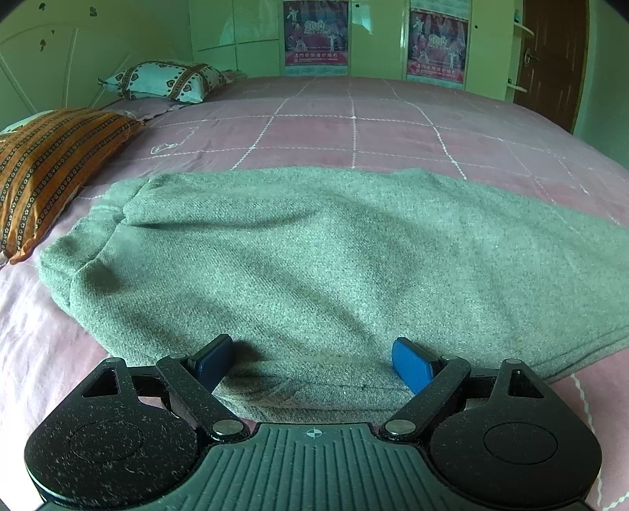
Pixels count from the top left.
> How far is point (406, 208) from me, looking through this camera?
9.4 in
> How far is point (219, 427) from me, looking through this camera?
2.5 in
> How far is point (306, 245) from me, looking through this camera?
7.9 in
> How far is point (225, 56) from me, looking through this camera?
54.4 in
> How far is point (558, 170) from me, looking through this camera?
15.1 in
